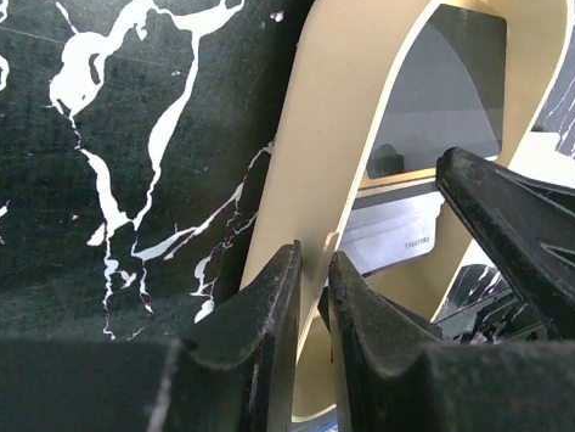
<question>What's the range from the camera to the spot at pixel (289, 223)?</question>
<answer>Roughly 0.155 metres.</answer>
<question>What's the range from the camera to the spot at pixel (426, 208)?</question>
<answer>Roughly 0.198 metres.</answer>
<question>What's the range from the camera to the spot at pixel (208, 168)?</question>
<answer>Roughly 0.153 metres.</answer>
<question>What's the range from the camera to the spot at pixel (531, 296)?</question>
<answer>Roughly 0.126 metres.</answer>
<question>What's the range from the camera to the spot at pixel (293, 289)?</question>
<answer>Roughly 0.115 metres.</answer>
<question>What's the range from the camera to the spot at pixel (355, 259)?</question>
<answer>Roughly 0.188 metres.</answer>
